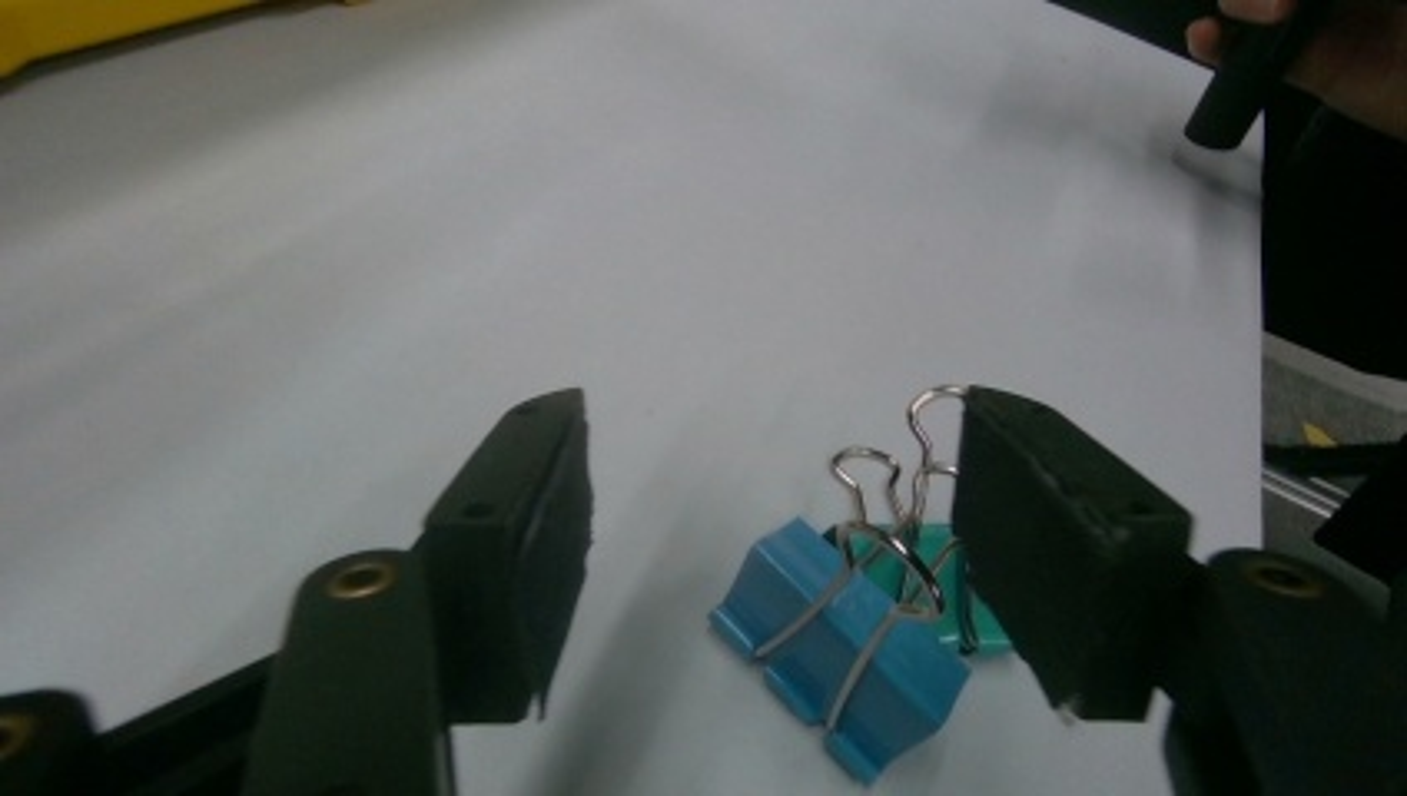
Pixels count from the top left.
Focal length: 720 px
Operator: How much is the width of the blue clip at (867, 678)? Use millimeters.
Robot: I'd say 41 mm.
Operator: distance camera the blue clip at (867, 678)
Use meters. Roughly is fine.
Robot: I'd estimate 0.12 m.
